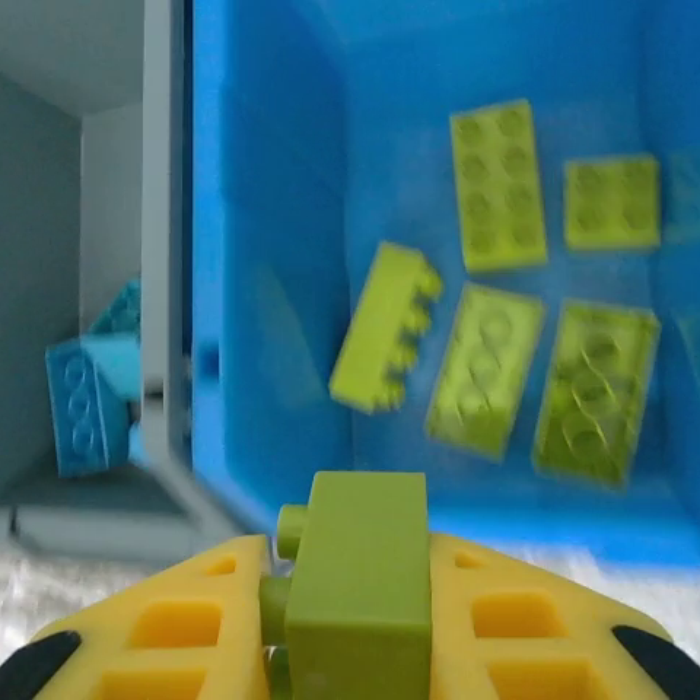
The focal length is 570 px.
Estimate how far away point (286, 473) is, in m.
0.193
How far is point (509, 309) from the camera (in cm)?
22.9
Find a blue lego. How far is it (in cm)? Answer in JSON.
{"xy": [91, 414], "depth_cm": 28.3}
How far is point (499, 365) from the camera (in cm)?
23.0
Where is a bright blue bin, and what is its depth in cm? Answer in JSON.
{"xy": [327, 98], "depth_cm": 25.0}
